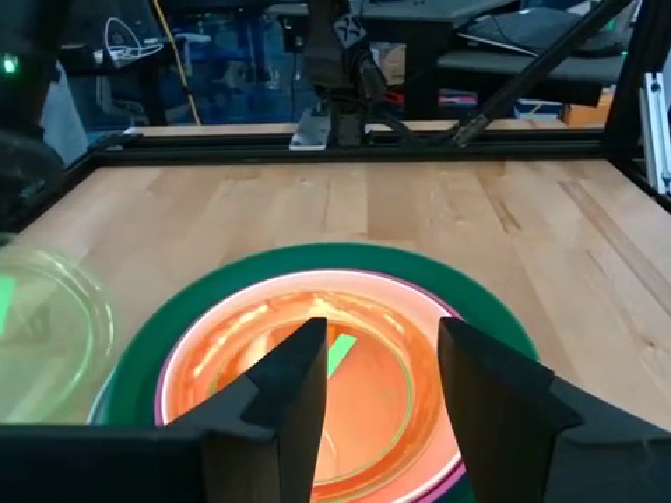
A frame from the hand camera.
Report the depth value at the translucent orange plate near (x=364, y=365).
11.0 inches.
